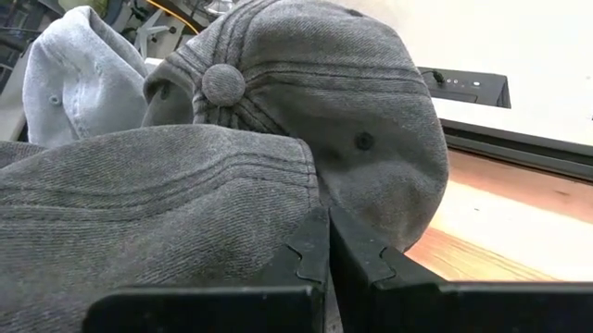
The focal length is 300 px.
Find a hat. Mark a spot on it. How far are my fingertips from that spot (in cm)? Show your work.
Where the fingertips would meet: pixel (331, 217), depth ≈ 10.9 cm
Hat: pixel (297, 69), depth ≈ 12.6 cm
Forward = object depth - fingertip depth = 12.6 - 10.9 = 1.7 cm
Right of the fingertips ≈ -1.2 cm
Down from the fingertips ≈ -5.9 cm
Distance = √(forward² + right² + down²) = √(1.7² + (-1.2)² + (-5.9)²) = 6.3 cm
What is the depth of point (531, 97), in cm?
95.3
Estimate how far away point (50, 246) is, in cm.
9.7
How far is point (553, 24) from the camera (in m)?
0.981
